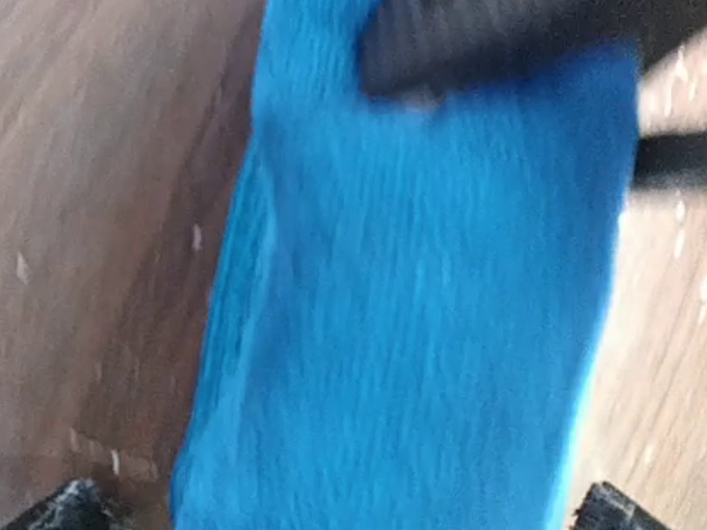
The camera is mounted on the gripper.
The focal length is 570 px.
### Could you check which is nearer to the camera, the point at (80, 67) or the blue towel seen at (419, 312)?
the blue towel seen at (419, 312)

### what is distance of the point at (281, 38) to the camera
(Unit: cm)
approximately 7.3 cm

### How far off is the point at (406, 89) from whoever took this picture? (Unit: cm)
approximately 6.4 cm

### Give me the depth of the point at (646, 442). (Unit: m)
approximately 0.141 m

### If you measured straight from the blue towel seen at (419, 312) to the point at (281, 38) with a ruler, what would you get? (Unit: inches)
approximately 1.6 in

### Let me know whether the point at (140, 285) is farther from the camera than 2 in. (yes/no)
yes

